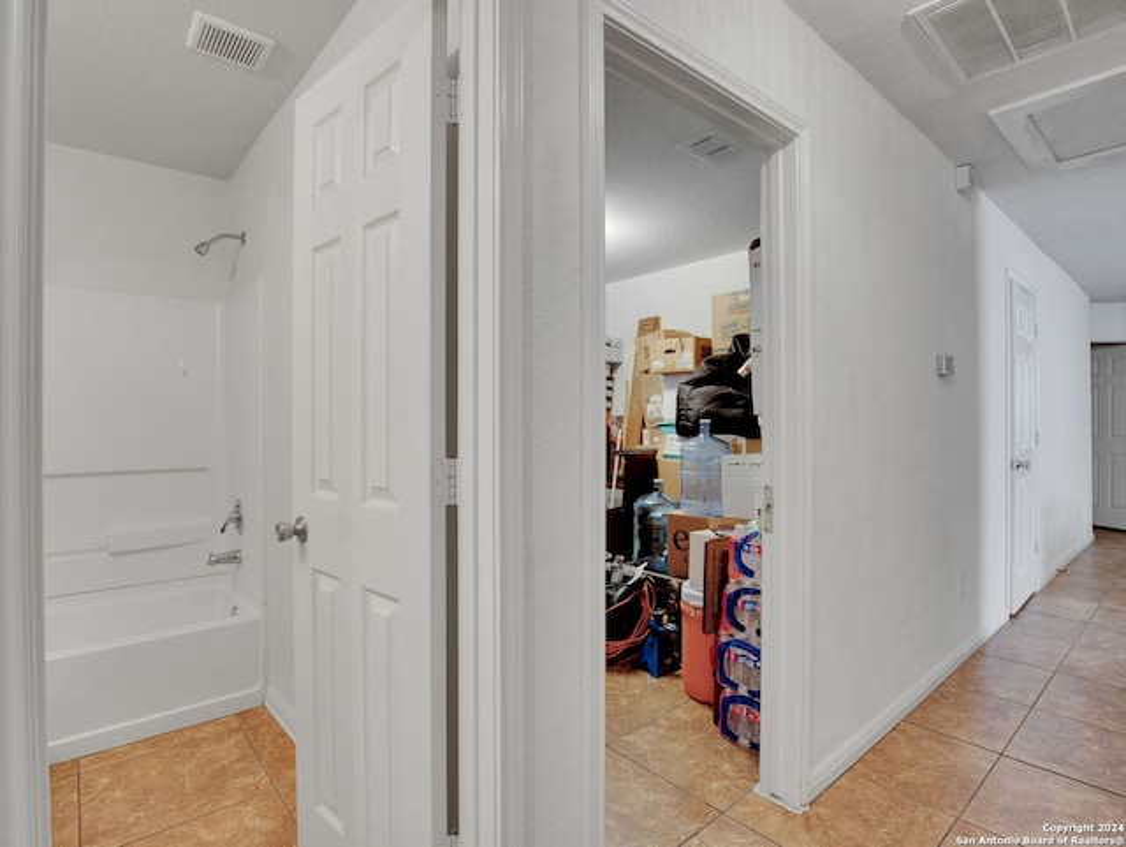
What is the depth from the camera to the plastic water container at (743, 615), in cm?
218.9
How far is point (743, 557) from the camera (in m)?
2.186
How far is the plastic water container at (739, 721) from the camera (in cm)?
219.5
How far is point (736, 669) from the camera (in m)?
2.191
